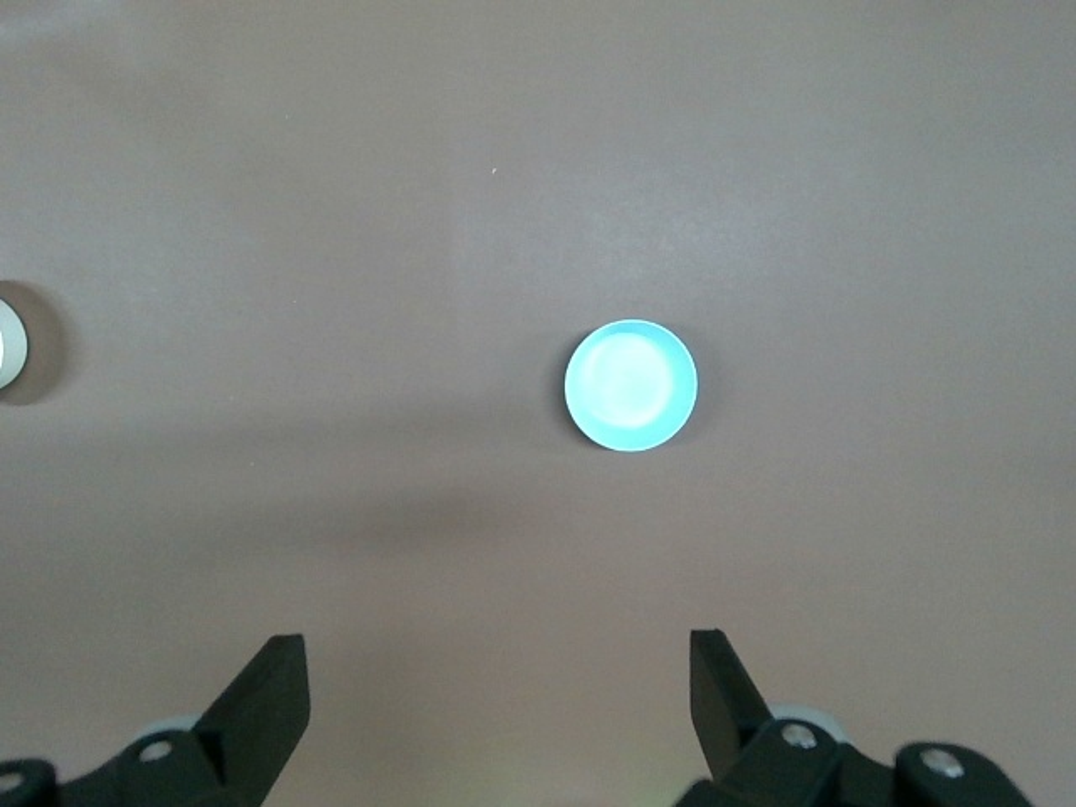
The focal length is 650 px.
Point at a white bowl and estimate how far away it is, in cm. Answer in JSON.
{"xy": [9, 342], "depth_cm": 60.3}
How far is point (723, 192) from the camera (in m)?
0.61
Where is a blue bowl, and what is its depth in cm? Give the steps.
Location: (631, 384)
Edge pixels: (564, 385), (698, 385)
Apparent size = 698 − 564 = 134 px
Physical size ≈ 12.6 cm
Distance from the camera = focal length × physical size ÷ apparent size = 650 × 12.6 ÷ 134 = 61.1 cm
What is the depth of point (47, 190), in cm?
61.2
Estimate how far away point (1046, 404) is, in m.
0.63
